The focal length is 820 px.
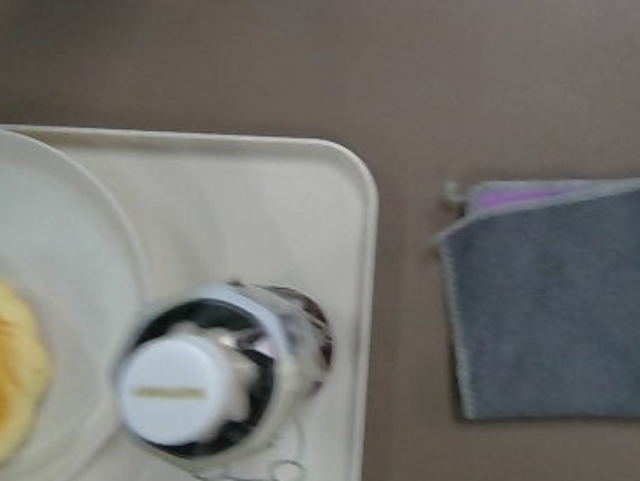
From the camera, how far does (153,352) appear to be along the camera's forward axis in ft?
0.818

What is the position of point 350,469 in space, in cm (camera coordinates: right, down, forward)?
(1.6, 12.2, 43.7)

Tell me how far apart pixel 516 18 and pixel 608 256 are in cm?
14.1

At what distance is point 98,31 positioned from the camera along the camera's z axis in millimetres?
468

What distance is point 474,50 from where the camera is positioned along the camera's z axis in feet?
1.470

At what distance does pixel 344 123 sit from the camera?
452mm

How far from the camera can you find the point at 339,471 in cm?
43.8

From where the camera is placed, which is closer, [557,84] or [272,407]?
[272,407]

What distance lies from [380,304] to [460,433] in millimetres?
81

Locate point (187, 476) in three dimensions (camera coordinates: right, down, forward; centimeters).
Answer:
(-7.0, 12.5, 44.5)

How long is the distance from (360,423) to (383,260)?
88 mm

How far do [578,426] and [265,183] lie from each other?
0.214 meters

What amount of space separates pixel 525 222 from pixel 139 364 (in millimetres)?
247

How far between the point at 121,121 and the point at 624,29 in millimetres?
283

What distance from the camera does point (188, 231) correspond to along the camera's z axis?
0.454 metres

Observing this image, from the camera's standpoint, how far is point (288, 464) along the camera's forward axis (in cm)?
44.1

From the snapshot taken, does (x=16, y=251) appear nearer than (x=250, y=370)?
No

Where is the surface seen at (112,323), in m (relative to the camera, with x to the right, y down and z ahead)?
(-0.110, 0.044, 0.449)

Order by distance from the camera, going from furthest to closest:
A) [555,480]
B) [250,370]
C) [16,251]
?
[16,251]
[555,480]
[250,370]

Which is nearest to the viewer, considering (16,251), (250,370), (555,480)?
(250,370)

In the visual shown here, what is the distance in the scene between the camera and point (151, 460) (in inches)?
17.62

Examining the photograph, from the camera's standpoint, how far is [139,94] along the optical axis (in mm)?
463
